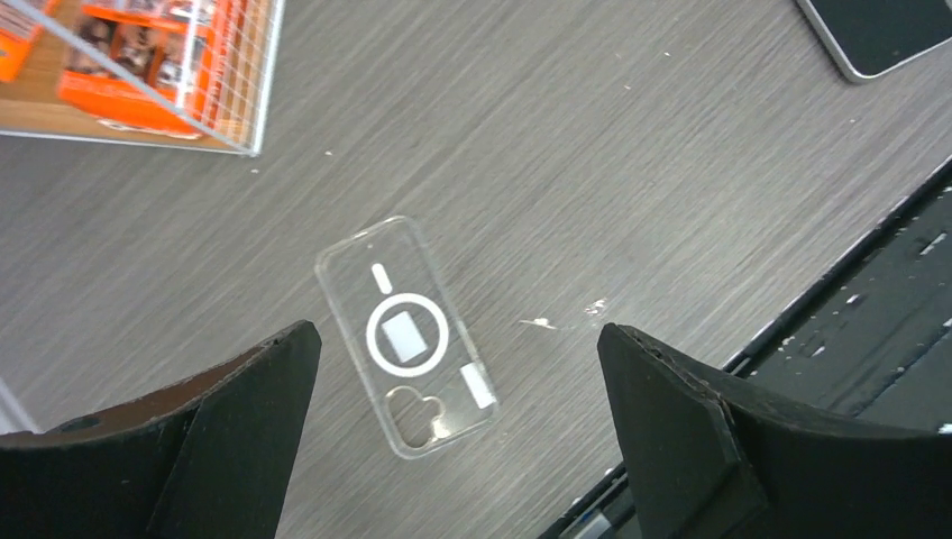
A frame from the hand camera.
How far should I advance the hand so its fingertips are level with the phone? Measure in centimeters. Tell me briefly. 22.8 centimeters or so.
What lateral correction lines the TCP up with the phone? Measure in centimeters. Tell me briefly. Approximately 25.8 centimeters right.
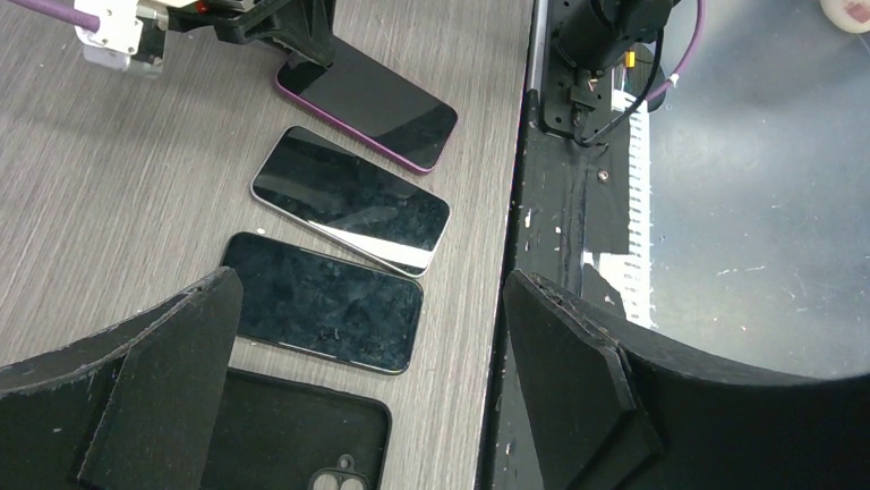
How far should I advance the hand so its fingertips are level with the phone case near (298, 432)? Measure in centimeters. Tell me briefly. 1.8 centimeters or so.
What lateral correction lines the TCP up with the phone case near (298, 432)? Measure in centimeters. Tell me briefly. Approximately 5.7 centimeters left.
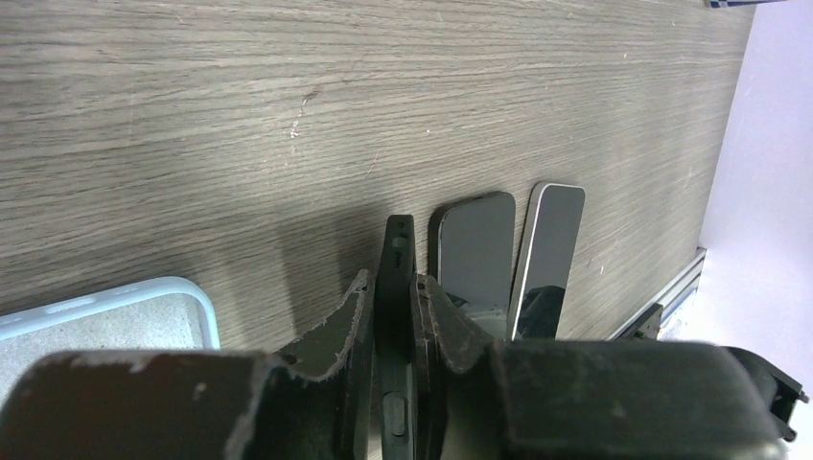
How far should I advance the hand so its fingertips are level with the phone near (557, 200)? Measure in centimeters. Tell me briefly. 12.6 centimeters or so.
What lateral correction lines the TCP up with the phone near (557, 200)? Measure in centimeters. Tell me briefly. Approximately 11.2 centimeters right.
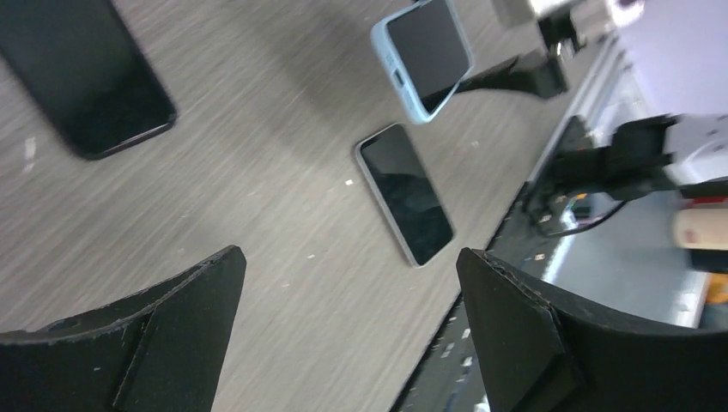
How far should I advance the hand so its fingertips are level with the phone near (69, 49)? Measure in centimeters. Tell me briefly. 16.0 centimeters or so.
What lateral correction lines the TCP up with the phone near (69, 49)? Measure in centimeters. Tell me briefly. Approximately 19.6 centimeters left.
